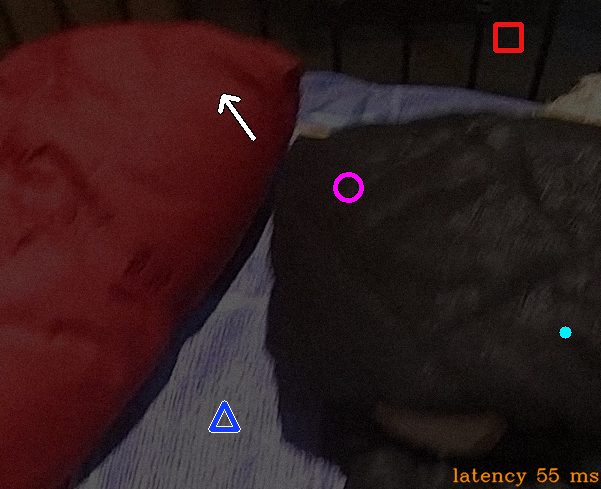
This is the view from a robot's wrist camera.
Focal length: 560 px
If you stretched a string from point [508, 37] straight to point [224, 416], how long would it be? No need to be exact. They're about 141 cm apart.
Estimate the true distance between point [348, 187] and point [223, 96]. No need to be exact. The distance is about 11 cm.
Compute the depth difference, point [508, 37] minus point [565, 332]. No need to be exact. Depth difference is 120 cm.
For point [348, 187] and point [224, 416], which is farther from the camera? Looks like point [224, 416].
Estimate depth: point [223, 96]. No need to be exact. I'd estimate 30 cm.
